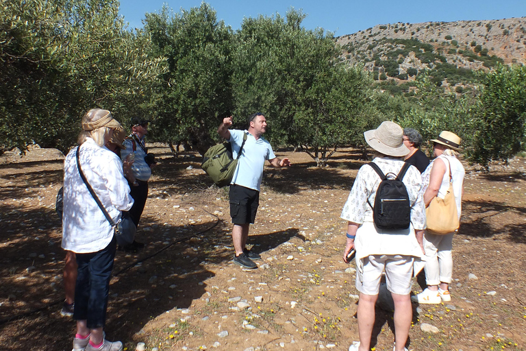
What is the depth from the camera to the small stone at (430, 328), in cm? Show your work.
Opposite edges: (420, 327), (439, 329)
Physical span across the view ~ 22.5 cm
Apparent span = sqrt((439 - 420)**2 + (329 - 327)**2) = 19 px
Focal length ~ 350 px
Depth = focal length * physical span / apparent span = 350 * 22.5 / 19 = 414.5 cm
